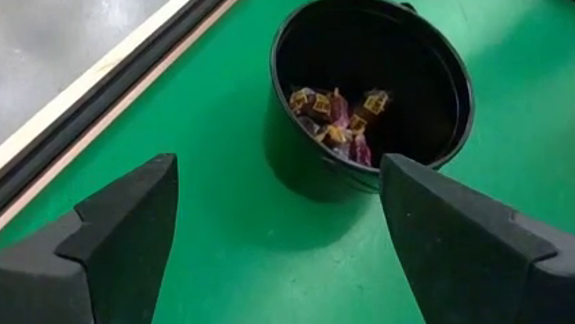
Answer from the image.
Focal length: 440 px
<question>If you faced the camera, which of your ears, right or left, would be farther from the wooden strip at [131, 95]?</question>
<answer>Left</answer>
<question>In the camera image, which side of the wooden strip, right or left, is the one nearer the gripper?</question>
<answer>Right</answer>
